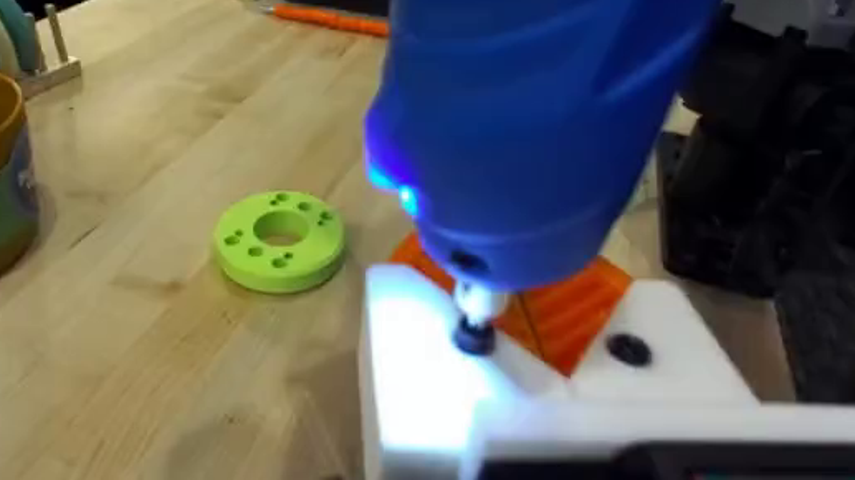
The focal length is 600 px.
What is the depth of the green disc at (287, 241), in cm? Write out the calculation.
Actual size ≈ 8.6 cm
Endpoints: (214, 241), (344, 241)
Size in pixels = 344 - 214 = 130 px
Distance = focal length · actual size / size in pixels = 600 · 8.6 / 130 = 39.7 cm
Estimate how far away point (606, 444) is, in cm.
10.0
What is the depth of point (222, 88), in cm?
61.0
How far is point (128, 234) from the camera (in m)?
0.423
